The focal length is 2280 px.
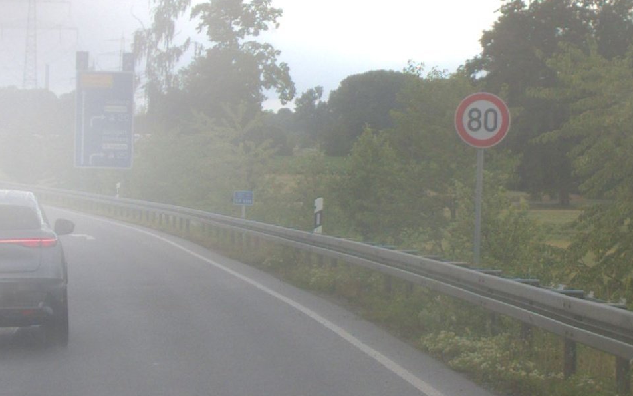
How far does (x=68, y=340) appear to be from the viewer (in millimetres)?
20093

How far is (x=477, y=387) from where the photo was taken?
56.1ft

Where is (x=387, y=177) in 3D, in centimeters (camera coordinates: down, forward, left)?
(-67, 7342, -228)

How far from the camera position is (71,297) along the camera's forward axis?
20.1 m

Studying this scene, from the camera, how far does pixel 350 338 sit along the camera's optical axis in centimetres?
2227

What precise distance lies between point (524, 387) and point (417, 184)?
47.3m

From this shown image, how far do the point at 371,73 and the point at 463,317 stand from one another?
313 centimetres

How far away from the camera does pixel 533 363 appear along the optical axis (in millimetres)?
18348

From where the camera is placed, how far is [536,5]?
24.4 meters

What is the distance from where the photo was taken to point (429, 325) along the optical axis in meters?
23.5

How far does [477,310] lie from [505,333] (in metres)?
1.48

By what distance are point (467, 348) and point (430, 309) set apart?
4.33m

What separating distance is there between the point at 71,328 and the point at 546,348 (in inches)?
176

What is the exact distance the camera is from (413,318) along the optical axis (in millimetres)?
25017

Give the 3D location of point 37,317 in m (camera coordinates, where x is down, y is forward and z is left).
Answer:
(1.04, 20.00, 2.46)

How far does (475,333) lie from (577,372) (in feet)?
14.2

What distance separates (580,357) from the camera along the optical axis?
18284 mm

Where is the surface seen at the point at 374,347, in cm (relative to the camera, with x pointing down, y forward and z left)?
(137, 2099, -53)
